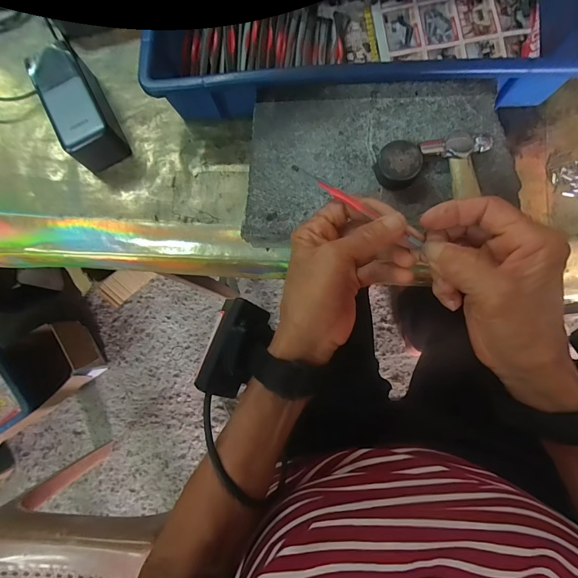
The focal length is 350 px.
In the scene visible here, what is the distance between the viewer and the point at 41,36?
0.429m

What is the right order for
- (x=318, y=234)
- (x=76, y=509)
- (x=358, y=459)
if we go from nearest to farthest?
(x=318, y=234) → (x=358, y=459) → (x=76, y=509)

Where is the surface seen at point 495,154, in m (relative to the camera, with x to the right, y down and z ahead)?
(0.186, -0.121, 0.313)

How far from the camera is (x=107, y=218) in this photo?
1.300ft

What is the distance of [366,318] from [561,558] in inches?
10.96

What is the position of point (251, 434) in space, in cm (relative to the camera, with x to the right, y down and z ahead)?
(-2.5, 9.8, 23.3)

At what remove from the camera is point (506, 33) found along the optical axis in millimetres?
380

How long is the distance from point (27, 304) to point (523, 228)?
1.021 metres

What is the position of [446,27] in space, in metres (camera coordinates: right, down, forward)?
(0.176, -0.292, 0.387)

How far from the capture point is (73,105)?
0.366 meters

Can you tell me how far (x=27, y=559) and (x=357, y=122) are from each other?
697mm

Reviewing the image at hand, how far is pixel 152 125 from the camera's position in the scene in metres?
0.408

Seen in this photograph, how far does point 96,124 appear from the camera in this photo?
359 mm

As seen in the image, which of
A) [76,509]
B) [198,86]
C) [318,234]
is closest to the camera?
[318,234]

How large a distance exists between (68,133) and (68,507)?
3.056 ft

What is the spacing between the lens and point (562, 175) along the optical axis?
0.361m

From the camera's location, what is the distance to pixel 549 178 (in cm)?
36.2

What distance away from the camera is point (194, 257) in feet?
1.312

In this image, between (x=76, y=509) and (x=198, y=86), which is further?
(x=76, y=509)

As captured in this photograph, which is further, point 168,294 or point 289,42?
point 168,294

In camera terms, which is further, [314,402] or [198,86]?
[314,402]

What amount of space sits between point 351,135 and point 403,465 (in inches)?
11.66

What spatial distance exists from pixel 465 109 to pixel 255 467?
13.93 inches
